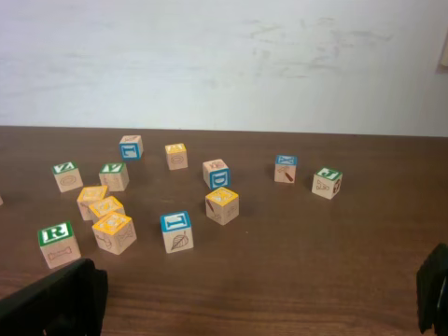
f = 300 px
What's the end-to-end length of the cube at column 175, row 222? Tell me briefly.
Approximately 4.2 cm.
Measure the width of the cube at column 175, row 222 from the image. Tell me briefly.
Maybe 3.0 cm.
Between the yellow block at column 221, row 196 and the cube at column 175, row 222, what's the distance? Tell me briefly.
Approximately 6.7 cm.
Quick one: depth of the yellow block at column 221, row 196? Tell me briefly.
Its depth is about 37.2 cm.
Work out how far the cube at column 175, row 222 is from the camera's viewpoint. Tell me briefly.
I'd say 33.0 cm.
